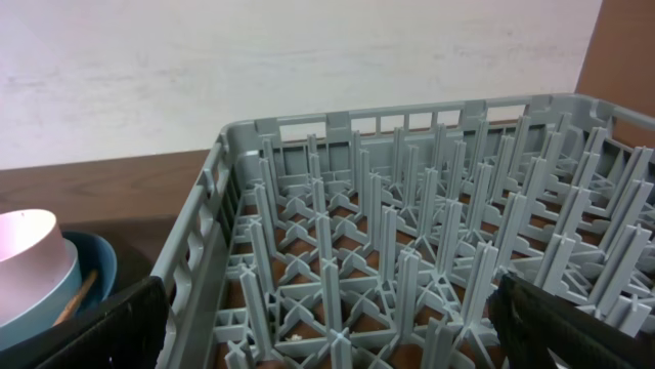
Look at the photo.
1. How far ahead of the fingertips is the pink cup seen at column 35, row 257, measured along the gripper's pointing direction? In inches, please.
About 5.2 inches
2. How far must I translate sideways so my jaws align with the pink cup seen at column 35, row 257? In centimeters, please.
Left 22.1 centimeters
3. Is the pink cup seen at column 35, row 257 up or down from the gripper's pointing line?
Down
